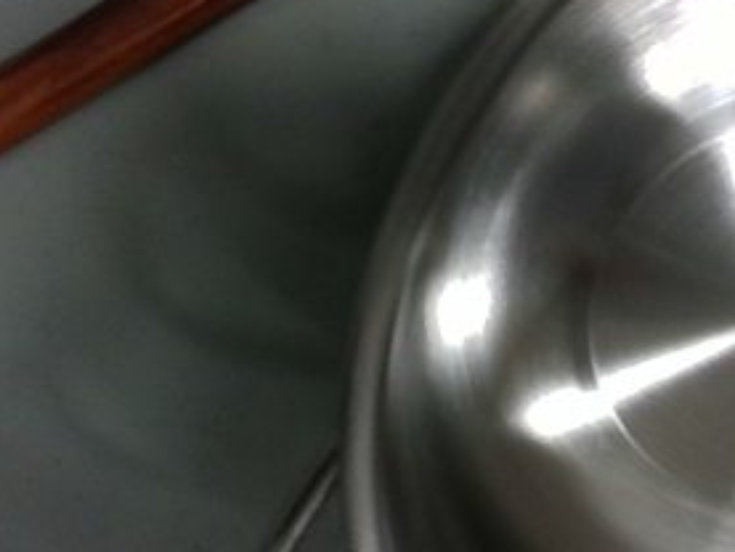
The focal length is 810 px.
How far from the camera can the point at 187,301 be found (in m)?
0.13

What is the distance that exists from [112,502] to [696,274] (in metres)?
0.10

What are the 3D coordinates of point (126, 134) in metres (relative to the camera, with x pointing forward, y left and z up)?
(0.122, 0.036, 0.021)

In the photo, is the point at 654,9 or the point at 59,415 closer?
the point at 654,9

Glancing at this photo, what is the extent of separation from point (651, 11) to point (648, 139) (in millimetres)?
17

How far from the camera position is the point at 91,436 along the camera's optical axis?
0.432ft

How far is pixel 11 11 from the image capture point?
121mm

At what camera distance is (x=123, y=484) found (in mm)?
133

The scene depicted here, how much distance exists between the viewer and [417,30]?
0.12 m

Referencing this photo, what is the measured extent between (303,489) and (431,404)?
0.083 ft

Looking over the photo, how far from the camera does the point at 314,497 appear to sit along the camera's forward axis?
13.0cm

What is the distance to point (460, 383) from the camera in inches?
4.86

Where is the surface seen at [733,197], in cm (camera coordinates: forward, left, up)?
(11.5, -5.2, 1.1)

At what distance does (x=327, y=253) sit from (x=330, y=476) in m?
0.04

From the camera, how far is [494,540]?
12.7 cm

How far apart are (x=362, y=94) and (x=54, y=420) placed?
7.1cm

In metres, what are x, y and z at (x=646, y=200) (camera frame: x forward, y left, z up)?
(0.116, -0.040, 0.011)

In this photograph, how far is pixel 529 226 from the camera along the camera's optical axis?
11.8cm
